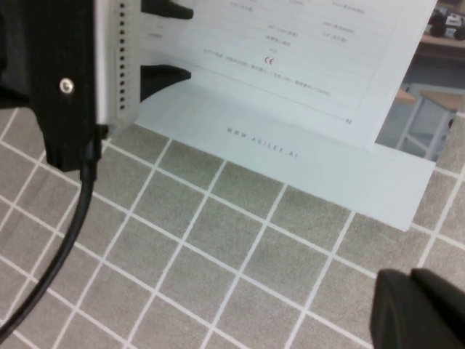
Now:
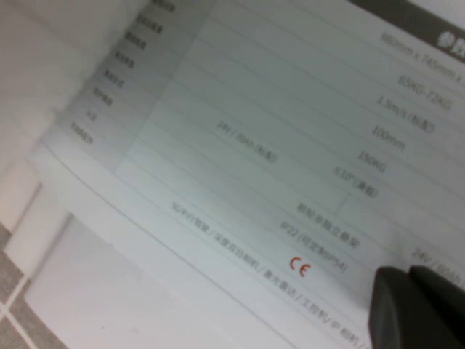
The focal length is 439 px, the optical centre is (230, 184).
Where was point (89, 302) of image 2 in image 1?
[164, 110]
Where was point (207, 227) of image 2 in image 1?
[221, 55]
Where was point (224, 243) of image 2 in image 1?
[230, 59]
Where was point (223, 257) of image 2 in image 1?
[231, 66]
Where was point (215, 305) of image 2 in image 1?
[230, 86]
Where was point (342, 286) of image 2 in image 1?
[285, 62]
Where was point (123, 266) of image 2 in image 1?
[180, 87]
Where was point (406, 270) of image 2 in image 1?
on the gripper
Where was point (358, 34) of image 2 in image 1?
out of view
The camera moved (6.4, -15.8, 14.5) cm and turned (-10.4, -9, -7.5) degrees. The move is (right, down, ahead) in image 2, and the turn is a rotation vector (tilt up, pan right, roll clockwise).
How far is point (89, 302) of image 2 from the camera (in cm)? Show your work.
Same point in image 1: (164, 110)
Lens distortion: small
Without the rotation = (164, 110) rotated by (10.4, 9, 7.5) degrees = (248, 22)
Disparity in y = 22 - 302 = -280 px
Pixels from centre = 22 - 184 = -162 px
Depth = (focal length * move down - pixels from centre * move ahead) / disparity = (439 * (-15.8) - (-162) * 14.5) / (-280) = (-6936.2 - (-2349)) / (-280) = -4587.2 / (-280) = 16.4 cm
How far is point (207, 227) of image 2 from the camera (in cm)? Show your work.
Same point in image 1: (221, 55)
Lens distortion: small
Without the rotation = (221, 55) rotated by (10.4, 9, 7.5) degrees = (316, -35)
Disparity in y = -35 - 227 = -262 px
Pixels from centre = -35 - 184 = -219 px
Depth = (focal length * move down - pixels from centre * move ahead) / disparity = (439 * (-15.8) - (-219) * 14.5) / (-262) = (-6936.2 - (-3175.5)) / (-262) = -3760.7 / (-262) = 14.4 cm
